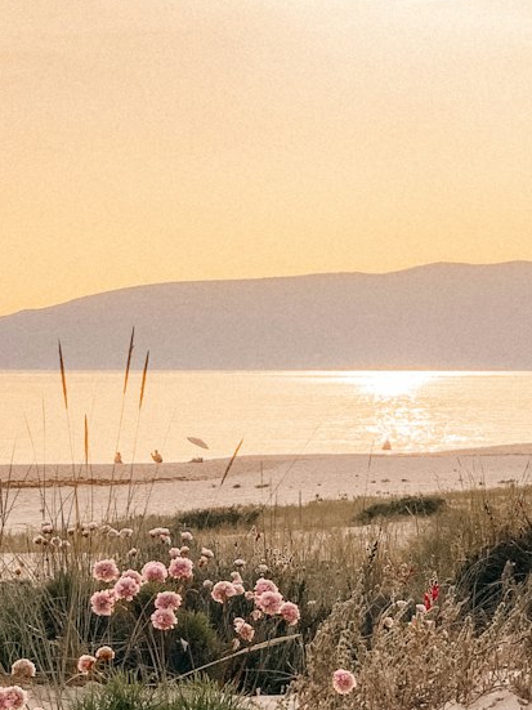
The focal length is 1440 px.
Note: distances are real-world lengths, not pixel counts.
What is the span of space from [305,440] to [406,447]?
3771 mm

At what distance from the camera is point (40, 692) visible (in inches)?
306

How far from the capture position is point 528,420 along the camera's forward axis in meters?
59.6

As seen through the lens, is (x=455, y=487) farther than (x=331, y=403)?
No

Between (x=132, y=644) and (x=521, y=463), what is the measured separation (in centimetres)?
2548

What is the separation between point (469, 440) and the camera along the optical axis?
151 feet

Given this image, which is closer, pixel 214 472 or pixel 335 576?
pixel 335 576

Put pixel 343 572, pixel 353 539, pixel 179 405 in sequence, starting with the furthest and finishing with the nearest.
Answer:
pixel 179 405 > pixel 353 539 > pixel 343 572

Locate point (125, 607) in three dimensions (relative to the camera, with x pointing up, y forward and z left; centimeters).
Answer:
(-147, 839, 82)

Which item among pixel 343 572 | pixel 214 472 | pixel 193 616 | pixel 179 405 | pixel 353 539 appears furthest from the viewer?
pixel 179 405

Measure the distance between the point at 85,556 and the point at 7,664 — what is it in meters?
1.54

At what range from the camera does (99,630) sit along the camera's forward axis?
874cm

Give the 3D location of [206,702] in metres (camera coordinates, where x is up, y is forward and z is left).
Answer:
(-1.54, 6.44, 0.27)

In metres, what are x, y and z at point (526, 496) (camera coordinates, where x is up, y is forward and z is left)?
(-1.46, 15.25, -2.65)

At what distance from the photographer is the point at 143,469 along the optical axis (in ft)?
112

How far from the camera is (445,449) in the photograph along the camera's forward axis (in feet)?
132

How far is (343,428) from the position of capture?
53.9 m

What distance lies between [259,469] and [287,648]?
906 inches

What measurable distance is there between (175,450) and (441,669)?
32.8 m

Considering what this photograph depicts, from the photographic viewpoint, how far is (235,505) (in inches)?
846

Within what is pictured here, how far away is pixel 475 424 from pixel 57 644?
49.8 meters

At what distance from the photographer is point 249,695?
8.16 m

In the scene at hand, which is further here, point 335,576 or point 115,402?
point 115,402
